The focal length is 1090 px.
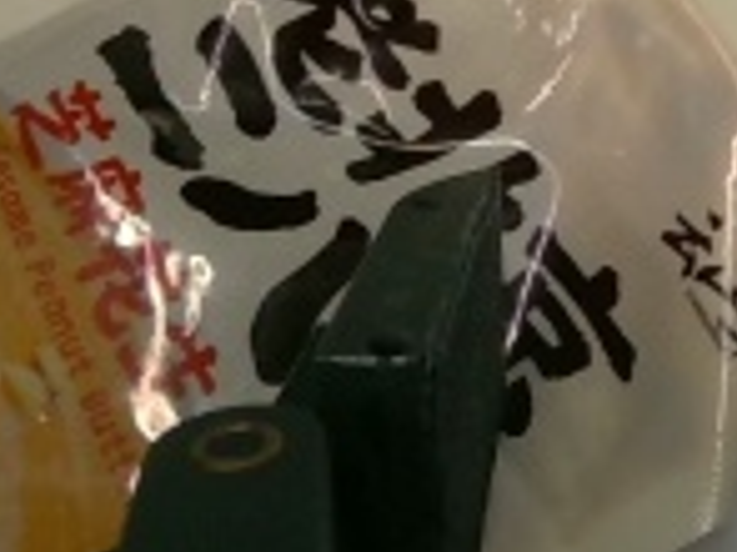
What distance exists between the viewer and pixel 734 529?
10.2 centimetres

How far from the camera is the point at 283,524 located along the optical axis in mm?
62

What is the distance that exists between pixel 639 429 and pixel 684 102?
1.33 inches

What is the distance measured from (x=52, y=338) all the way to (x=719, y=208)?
0.063 m

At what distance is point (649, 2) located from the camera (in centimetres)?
11.1

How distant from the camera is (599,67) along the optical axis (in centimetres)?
11.2

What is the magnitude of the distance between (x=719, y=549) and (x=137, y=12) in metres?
0.084

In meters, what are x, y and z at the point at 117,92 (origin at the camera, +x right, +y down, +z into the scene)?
(-0.025, -0.019, 0.120)

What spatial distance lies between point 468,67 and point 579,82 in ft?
0.039

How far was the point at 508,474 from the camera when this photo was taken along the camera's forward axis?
4.12 inches

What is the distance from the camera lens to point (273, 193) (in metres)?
0.114

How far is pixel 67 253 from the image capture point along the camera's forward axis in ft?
0.362

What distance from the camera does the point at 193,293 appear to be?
10.8 centimetres

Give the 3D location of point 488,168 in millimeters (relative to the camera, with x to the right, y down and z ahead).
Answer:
(13, -11, 113)

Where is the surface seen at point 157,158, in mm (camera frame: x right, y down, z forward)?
(-20, -12, 115)

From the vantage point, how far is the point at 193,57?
12.2cm

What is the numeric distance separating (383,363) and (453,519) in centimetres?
1.3

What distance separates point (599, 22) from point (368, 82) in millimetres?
25
